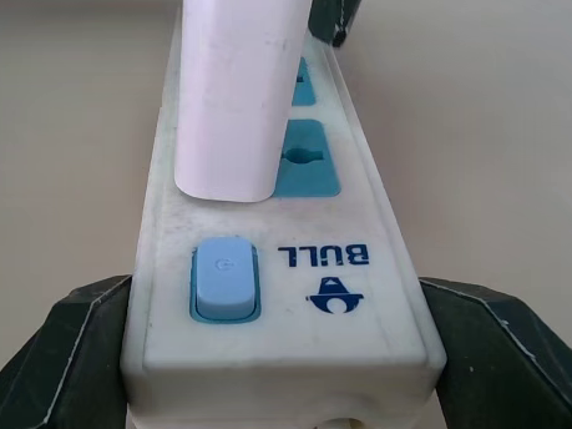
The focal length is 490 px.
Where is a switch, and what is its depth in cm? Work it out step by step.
Position in the image: (221, 281)
Opposite edges: (191, 279), (258, 279)
Span in the image = 258 − 191 = 67 px
Real span ≈ 1.2 cm
Distance from the camera = focal length × real span / span in the image = 490 × 1.2 / 67 = 8.8 cm
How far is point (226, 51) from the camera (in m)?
0.083
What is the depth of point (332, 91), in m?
0.142
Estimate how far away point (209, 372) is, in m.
0.080
